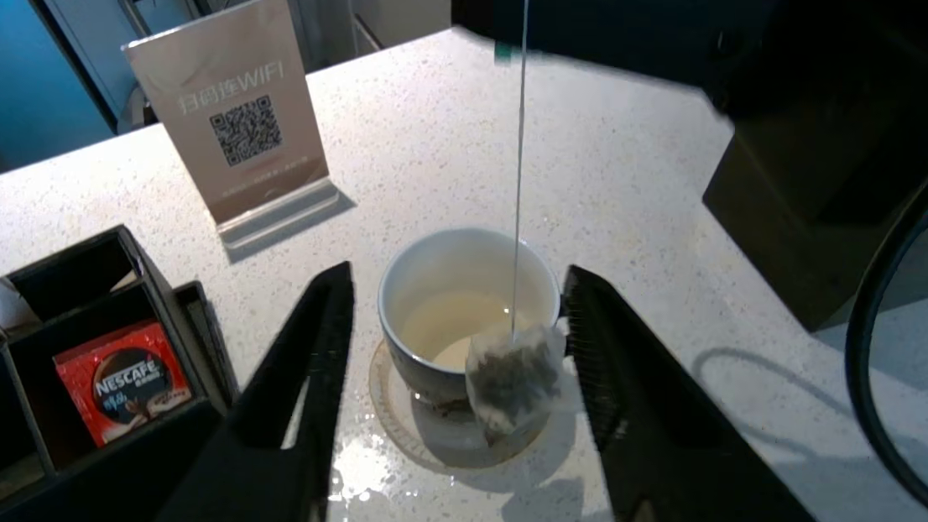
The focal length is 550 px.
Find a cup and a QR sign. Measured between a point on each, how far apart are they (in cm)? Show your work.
Cup: at (444, 299), depth ≈ 30.4 cm
QR sign: at (247, 124), depth ≈ 38.0 cm
Offset across the image ≈ 18.2 cm
Depth offset = 38.0 - 30.4 = 7.6 cm
Distance = sqrt(offset across the image^2 + depth offset^2) = sqrt(18.2^2 + 7.6^2) = 19.7 cm
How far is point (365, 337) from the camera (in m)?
0.378
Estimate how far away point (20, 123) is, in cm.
143.3
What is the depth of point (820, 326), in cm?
35.0
